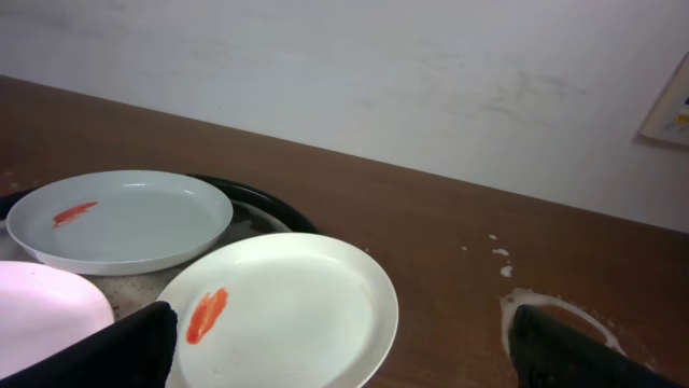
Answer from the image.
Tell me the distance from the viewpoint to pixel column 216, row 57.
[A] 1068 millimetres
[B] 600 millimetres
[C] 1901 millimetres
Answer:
[B] 600 millimetres
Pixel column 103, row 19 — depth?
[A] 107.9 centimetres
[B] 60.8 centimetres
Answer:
[B] 60.8 centimetres
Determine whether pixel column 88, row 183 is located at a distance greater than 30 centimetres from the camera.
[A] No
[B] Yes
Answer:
[B] Yes
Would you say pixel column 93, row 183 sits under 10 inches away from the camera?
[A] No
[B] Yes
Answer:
[A] No
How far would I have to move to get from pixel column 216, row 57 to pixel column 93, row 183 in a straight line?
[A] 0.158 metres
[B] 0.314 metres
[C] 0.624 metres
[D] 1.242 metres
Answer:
[B] 0.314 metres
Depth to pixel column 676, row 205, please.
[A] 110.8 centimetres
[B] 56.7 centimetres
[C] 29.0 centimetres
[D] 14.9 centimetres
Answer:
[B] 56.7 centimetres
